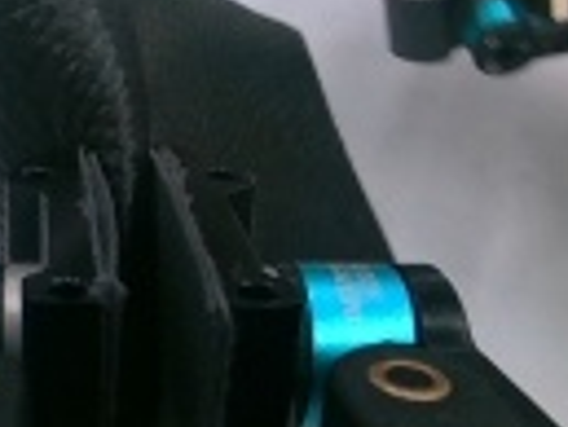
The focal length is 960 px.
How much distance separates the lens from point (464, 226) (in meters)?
0.307

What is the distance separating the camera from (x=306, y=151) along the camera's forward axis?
0.168m

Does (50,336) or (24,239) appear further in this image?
(24,239)

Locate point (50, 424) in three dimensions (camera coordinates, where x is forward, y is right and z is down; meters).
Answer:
(0.085, -0.021, 0.019)

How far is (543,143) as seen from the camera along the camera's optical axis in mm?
347

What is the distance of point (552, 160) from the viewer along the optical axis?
0.340 m

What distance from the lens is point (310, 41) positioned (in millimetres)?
349

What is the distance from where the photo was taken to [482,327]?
27.9 cm

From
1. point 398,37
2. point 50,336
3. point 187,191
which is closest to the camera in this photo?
point 50,336

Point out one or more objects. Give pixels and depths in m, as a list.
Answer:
- textured wallet [138,90]: 0.131 m

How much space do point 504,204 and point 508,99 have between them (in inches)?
2.17

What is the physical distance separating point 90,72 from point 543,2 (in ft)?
0.564

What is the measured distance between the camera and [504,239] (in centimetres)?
30.7

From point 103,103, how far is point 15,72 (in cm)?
1.2

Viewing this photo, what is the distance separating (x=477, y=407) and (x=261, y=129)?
91 mm

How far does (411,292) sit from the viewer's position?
3.63 inches

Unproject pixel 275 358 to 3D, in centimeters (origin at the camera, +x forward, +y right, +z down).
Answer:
(8.5, -0.1, 1.3)
